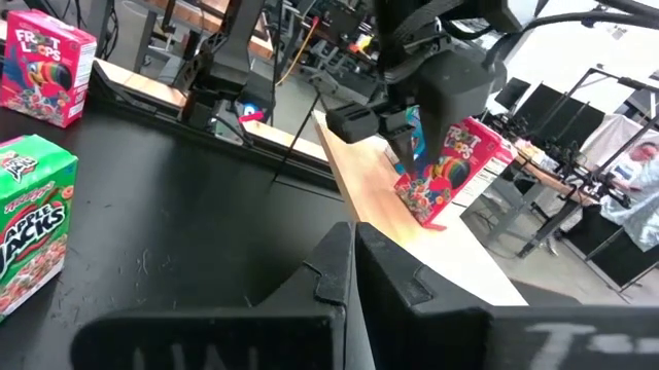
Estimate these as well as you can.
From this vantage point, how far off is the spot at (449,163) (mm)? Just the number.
375

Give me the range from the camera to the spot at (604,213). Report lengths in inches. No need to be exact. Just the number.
164

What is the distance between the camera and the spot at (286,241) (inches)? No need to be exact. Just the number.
19

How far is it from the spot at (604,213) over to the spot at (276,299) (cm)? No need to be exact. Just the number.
542

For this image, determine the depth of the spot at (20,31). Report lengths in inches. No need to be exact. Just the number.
15

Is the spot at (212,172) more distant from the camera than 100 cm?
no

